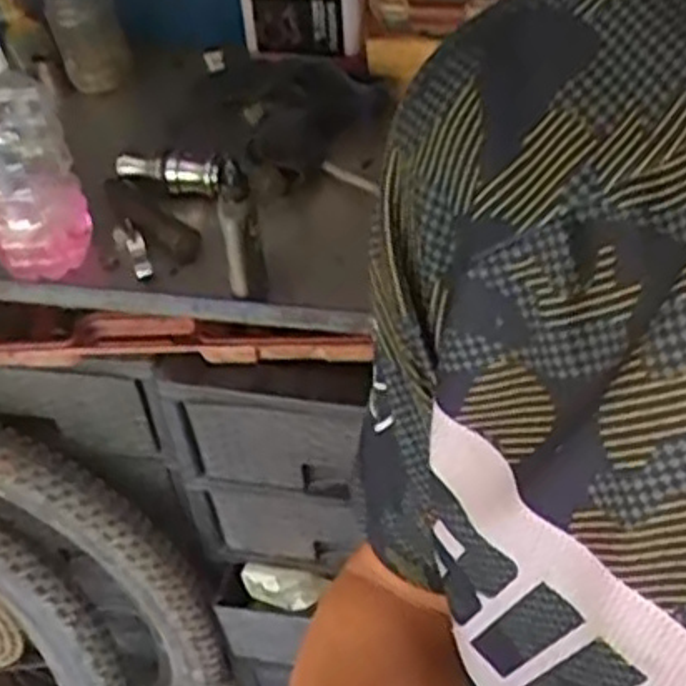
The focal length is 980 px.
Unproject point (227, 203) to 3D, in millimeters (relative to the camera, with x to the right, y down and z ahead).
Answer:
(-90, -108, 759)

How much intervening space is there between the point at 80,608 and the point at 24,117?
544 millimetres

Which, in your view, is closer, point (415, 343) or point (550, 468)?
point (550, 468)

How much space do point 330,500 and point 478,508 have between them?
0.740 metres

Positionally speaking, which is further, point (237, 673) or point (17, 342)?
point (237, 673)

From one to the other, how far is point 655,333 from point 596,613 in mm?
77

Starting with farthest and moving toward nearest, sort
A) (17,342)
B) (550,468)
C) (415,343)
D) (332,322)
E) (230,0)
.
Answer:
(230,0) → (17,342) → (332,322) → (415,343) → (550,468)

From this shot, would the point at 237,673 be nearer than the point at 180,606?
No

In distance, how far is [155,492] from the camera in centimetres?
110.2

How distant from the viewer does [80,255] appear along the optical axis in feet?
2.812

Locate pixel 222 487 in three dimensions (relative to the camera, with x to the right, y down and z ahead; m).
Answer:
(-0.126, 0.150, 1.020)

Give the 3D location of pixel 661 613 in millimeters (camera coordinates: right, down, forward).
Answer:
(74, 63, 232)

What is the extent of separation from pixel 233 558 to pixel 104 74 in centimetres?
56.7

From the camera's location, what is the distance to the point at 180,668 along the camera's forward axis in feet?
3.708

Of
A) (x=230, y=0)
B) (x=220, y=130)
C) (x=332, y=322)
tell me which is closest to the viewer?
(x=332, y=322)

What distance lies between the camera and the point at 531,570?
263mm

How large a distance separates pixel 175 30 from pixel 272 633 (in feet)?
2.299

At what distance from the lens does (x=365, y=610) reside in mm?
411

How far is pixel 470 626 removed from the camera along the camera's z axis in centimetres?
30.1

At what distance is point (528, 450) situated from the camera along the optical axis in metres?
0.265

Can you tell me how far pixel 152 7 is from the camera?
1.088 meters

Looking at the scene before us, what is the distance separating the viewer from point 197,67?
3.445 ft

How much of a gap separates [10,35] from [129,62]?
0.142 m
